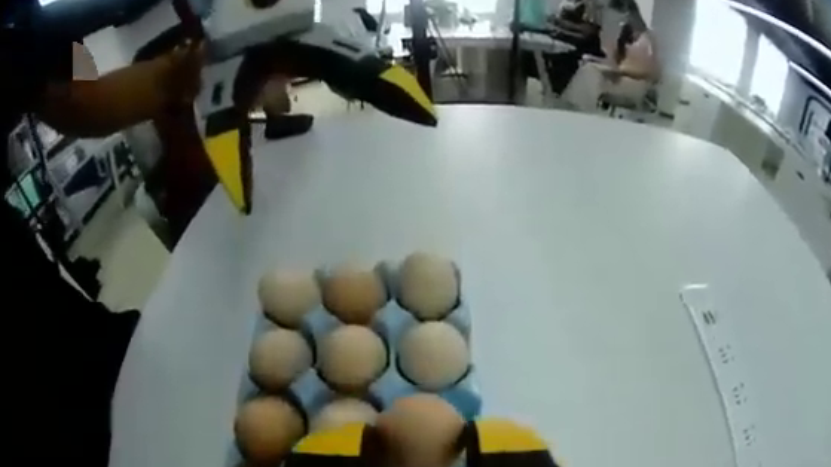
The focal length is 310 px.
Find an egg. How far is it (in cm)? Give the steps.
Position in the image: (434, 348)
Opposite edges: (399, 356), (469, 356)
Apparent size = 469 - 399 = 70 px
Real size ≈ 3.8 cm
Depth = focal length · real size / apparent size = 310 · 3.8 / 70 = 16.8 cm
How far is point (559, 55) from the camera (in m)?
1.516
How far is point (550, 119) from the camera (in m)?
0.482
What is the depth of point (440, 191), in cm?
33.5
